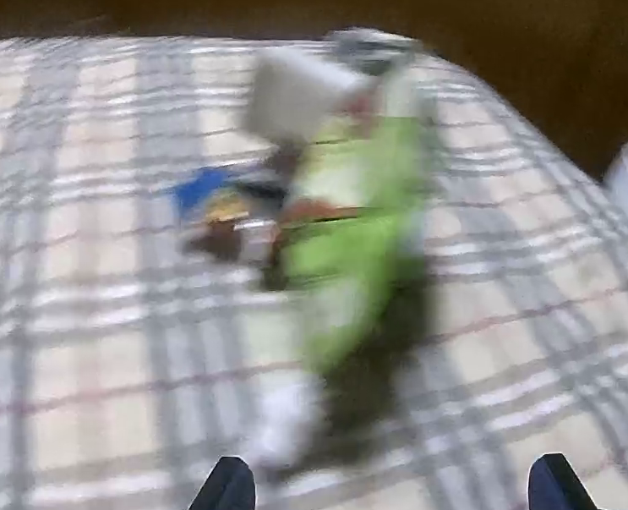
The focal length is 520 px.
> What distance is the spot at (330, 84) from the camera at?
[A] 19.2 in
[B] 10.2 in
[B]
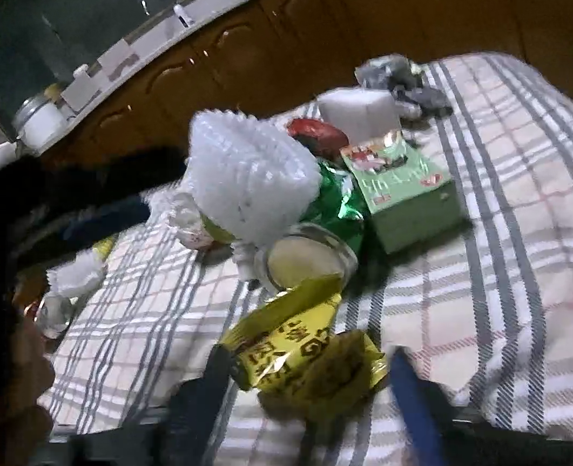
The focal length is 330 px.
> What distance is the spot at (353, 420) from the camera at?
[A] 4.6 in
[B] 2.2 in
[A]
